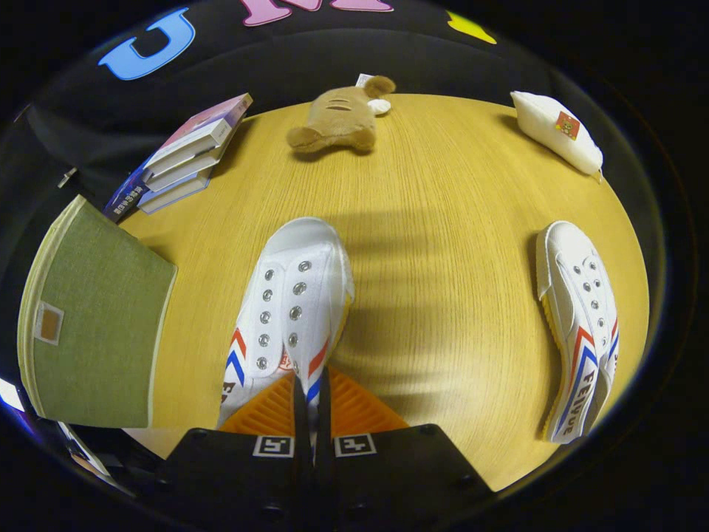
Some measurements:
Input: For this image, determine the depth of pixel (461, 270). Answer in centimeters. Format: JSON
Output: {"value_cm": 20}
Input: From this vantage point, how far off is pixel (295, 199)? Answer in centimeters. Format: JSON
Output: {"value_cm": 28}
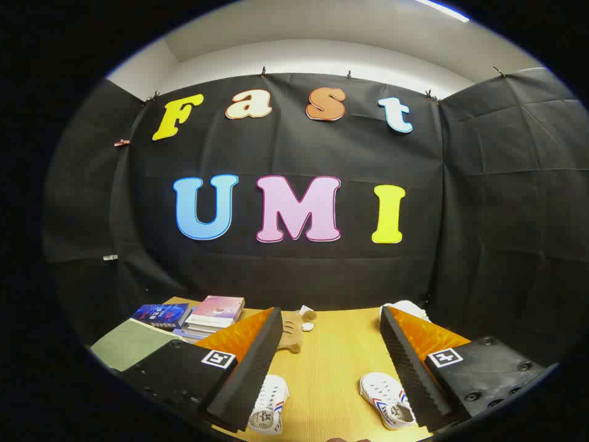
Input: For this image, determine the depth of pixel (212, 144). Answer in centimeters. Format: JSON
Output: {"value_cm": 86}
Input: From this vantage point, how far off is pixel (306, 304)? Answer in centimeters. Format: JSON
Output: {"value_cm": 85}
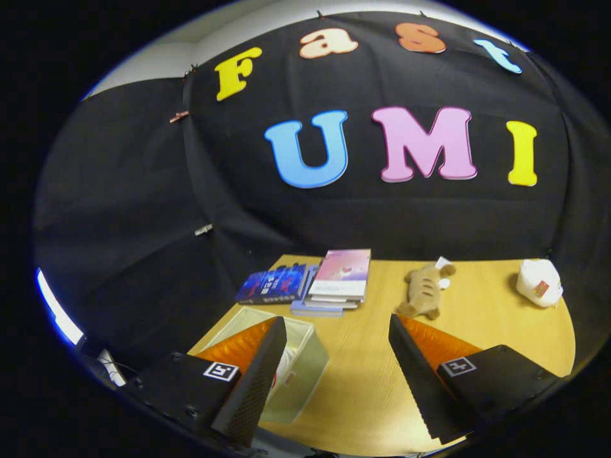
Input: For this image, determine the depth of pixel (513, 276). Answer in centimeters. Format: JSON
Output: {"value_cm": 43}
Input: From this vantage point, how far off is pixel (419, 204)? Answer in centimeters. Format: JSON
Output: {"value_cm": 67}
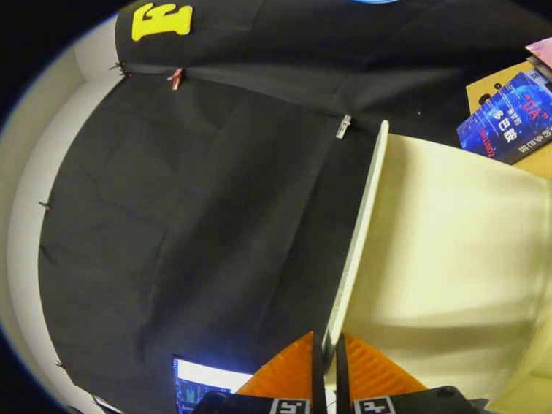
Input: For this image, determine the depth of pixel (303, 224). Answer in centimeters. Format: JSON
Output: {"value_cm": 75}
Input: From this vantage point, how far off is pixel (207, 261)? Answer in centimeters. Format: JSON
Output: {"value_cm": 72}
